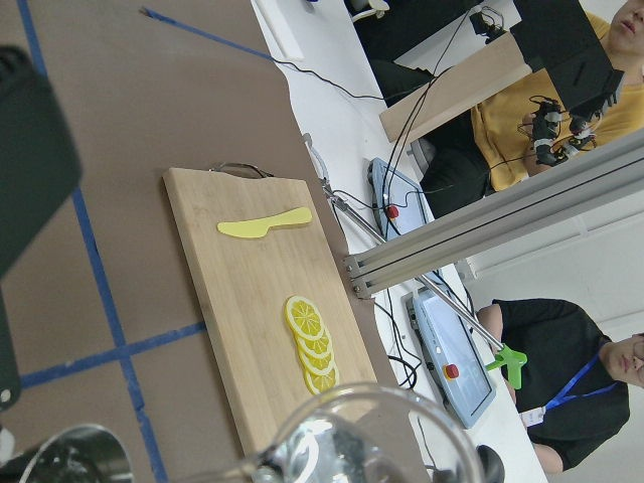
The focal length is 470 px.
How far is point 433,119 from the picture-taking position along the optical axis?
1274 mm

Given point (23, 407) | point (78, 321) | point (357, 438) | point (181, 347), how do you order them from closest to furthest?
point (357, 438) → point (23, 407) → point (78, 321) → point (181, 347)

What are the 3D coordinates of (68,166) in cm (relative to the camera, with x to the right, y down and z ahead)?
(-6.0, -1.7, 10.9)

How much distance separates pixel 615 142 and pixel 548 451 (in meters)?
1.33

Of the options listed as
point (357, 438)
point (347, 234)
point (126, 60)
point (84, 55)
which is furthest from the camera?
point (347, 234)

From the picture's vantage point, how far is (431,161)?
63.84 inches

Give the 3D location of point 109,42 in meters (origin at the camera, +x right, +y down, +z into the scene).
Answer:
(-0.241, -0.222, 0.523)

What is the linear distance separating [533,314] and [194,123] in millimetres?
1381

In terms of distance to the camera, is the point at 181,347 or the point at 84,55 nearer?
the point at 181,347

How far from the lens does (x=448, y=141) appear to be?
163.4 centimetres

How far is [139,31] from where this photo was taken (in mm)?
567

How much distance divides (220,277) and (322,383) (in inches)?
6.89

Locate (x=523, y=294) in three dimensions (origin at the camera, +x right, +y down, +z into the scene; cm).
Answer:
(103.6, 28.1, 240.5)

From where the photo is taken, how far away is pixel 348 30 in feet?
4.67

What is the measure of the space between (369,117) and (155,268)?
95.8 centimetres

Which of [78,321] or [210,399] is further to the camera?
[210,399]

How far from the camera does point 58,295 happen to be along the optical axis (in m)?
0.38

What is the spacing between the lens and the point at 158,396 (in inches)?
16.05

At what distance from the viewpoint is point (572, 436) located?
147.5cm

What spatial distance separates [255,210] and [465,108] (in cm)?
90.9

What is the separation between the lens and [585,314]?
1572 millimetres

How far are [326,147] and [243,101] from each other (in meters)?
0.38

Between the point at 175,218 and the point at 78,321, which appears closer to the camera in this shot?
the point at 78,321
